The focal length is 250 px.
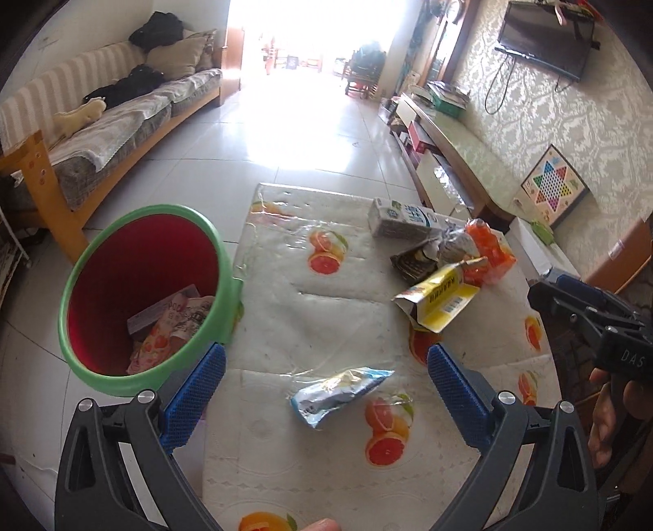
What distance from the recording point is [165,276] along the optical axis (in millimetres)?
350

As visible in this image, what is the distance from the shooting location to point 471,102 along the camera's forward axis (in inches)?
48.96

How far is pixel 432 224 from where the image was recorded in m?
0.362

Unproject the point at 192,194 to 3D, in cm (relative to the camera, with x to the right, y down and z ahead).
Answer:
(-61.2, -36.7, 98.6)

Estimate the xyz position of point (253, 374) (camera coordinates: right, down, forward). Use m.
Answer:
(-0.071, 0.097, 0.223)

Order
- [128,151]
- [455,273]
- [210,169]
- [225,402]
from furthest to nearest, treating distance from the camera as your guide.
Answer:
[210,169], [128,151], [455,273], [225,402]

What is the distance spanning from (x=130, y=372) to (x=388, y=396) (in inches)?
13.56

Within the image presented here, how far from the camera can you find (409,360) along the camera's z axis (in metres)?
0.264

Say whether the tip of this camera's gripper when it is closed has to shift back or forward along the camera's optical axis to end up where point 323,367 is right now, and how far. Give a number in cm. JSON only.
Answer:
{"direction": "forward", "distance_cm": 11.3}

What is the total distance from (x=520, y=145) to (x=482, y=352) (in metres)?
1.281

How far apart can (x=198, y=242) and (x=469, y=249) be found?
0.375 m

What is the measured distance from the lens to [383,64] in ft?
7.174

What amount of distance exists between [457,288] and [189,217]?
1.205ft

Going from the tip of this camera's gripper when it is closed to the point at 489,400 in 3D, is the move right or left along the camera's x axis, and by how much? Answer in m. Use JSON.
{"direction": "right", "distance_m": 0.056}

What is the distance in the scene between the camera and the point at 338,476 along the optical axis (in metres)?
0.178

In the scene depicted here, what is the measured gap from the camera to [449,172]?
1.000m

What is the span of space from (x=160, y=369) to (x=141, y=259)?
222 millimetres

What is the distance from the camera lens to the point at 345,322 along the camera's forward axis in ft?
0.916

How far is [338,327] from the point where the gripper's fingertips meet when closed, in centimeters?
14.5

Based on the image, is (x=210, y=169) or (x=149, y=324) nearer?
(x=149, y=324)

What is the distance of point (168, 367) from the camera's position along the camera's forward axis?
174 mm

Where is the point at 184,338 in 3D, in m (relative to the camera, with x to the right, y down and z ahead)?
(-0.179, 0.079, 0.272)

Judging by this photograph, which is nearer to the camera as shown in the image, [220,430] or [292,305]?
[220,430]

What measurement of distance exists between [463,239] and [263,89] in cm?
296.6

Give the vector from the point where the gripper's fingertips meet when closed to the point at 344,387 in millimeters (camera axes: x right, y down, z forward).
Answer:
(15, 65, 77)

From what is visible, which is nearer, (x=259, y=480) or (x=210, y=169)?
(x=259, y=480)

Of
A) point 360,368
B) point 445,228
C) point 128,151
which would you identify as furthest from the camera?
point 128,151
